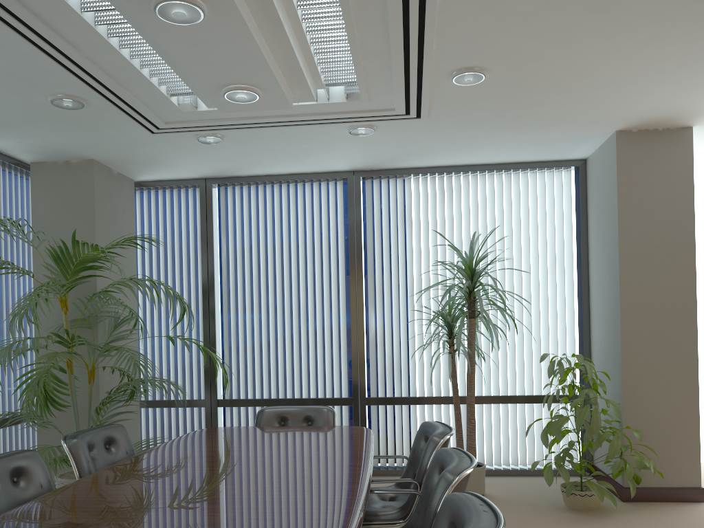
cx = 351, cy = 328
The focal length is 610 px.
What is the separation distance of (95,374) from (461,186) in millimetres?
3906

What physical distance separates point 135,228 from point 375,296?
2638 millimetres

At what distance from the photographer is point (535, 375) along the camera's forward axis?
5.98 meters

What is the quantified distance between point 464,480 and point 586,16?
2409 millimetres

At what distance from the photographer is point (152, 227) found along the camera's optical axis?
20.9 feet

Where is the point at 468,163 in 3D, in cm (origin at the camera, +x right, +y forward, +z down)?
(113, 588, -160)

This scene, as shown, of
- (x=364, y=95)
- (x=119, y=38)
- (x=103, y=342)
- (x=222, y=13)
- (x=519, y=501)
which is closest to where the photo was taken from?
(x=222, y=13)

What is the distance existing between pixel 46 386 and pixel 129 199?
6.99 feet

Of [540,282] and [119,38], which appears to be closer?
[119,38]

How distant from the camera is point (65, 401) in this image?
5003 mm

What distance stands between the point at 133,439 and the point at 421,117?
409cm

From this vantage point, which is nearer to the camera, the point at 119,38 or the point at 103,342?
the point at 119,38

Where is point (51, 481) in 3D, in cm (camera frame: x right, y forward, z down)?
(-165, 334, 84)

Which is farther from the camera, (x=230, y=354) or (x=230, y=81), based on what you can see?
(x=230, y=354)

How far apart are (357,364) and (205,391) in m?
1.58

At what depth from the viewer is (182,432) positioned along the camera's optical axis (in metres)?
6.31

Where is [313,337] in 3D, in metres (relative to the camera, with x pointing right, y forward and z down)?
(-0.40, 6.17, 0.09)

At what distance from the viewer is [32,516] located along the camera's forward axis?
2.44m

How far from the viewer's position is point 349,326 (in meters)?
6.19

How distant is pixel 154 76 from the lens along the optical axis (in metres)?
3.73

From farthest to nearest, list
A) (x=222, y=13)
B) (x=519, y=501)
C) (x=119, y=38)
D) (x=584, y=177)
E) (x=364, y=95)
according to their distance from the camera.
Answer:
(x=584, y=177)
(x=519, y=501)
(x=364, y=95)
(x=119, y=38)
(x=222, y=13)

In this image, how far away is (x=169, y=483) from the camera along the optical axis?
9.57 feet

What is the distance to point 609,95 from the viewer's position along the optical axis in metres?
4.20
